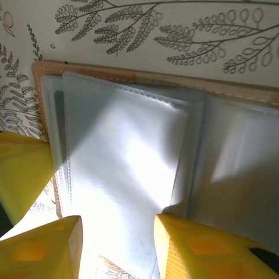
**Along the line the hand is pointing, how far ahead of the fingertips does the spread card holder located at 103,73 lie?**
about 1.0 in

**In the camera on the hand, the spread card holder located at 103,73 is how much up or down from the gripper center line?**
up by 2.2 in

